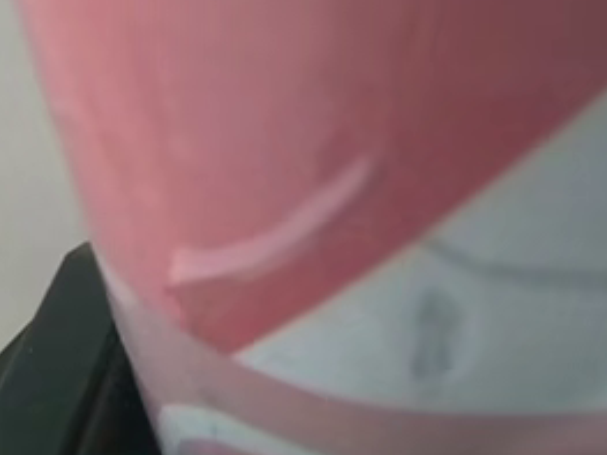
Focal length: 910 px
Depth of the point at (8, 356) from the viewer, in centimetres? Depth: 6.8 cm.
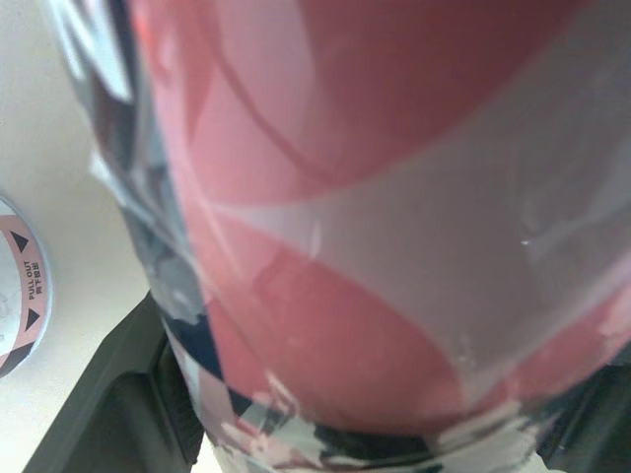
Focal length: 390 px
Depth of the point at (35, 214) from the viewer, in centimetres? Depth: 10.7 cm.
